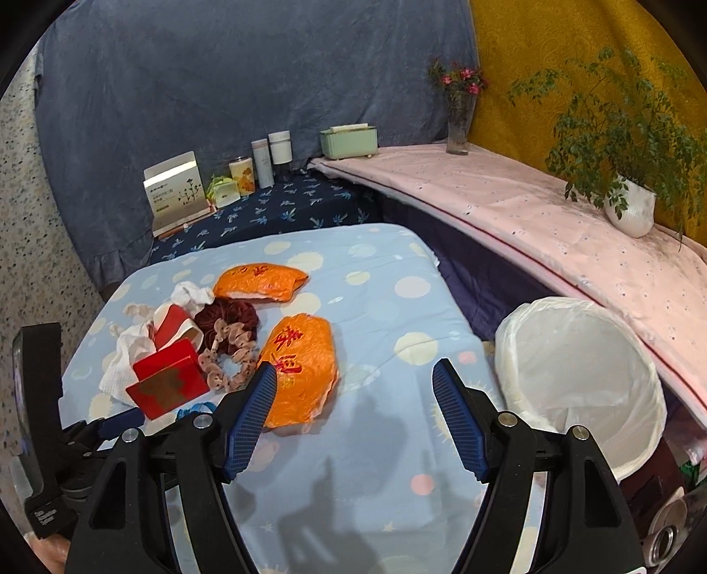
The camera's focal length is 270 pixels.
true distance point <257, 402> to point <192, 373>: 202 millimeters
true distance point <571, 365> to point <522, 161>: 949 millimeters
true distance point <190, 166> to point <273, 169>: 326 millimeters
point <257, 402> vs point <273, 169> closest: point <257, 402>
